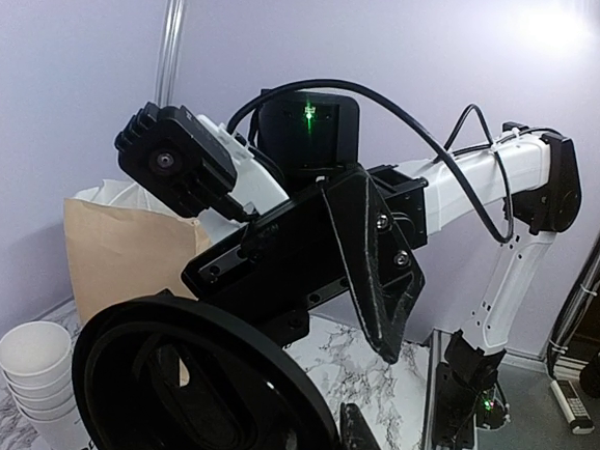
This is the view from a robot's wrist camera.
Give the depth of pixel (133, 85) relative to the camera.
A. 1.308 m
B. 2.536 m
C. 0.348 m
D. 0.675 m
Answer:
D
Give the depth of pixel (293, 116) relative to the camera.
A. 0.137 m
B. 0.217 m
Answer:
B
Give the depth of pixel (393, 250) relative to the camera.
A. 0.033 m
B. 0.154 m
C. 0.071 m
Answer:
B
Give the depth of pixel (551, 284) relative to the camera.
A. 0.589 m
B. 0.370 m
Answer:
A
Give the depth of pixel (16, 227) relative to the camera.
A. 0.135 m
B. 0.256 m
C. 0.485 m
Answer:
C
